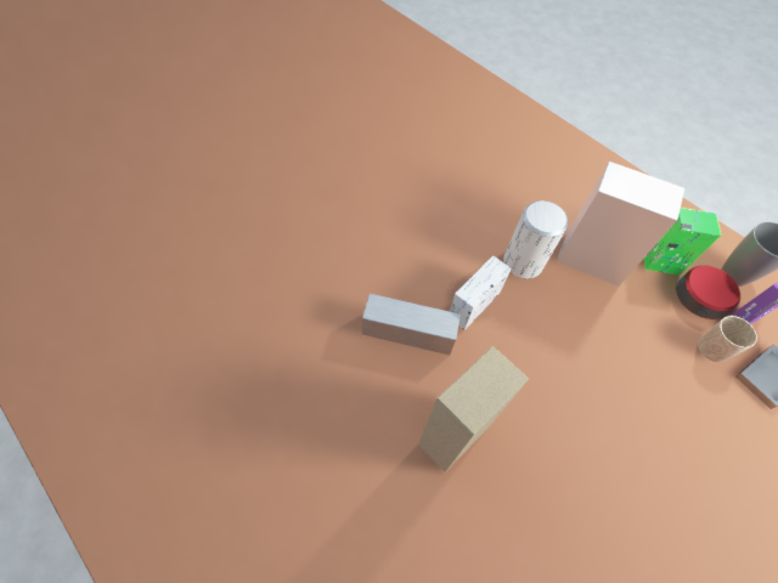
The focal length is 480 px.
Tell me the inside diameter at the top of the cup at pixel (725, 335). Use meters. 0.048
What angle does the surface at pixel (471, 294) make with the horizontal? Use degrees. 1
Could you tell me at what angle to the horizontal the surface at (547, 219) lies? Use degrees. 0
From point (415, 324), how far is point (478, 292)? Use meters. 0.103
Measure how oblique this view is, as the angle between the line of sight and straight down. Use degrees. 31
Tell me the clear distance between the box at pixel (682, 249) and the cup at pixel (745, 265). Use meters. 0.058
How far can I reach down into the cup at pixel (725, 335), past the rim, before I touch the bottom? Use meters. 0.056
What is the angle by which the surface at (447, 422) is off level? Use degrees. 90
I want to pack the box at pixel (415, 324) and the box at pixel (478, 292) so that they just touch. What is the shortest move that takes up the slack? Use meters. 0.011
